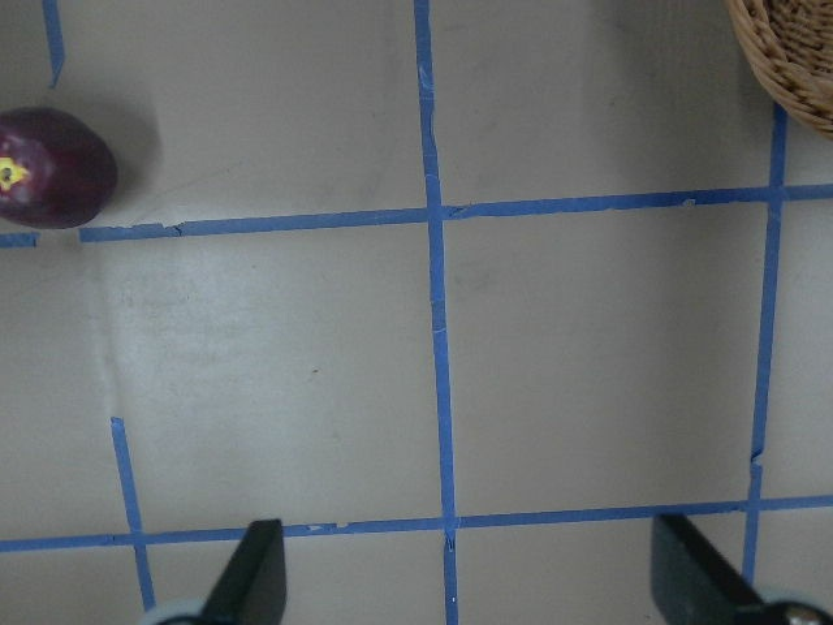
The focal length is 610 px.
Question: Can you see if the dark maroon apple near (x=59, y=175) is left of the fingertips?
Answer: Yes

Question: If we only count the gripper's forward direction, how far is the dark maroon apple near (x=59, y=175) from the fingertips? Use inches. Number only.
Answer: 8.0

Question: Self-check: in my camera frame, up or down to aim at the dark maroon apple near (x=59, y=175)?
Answer: up

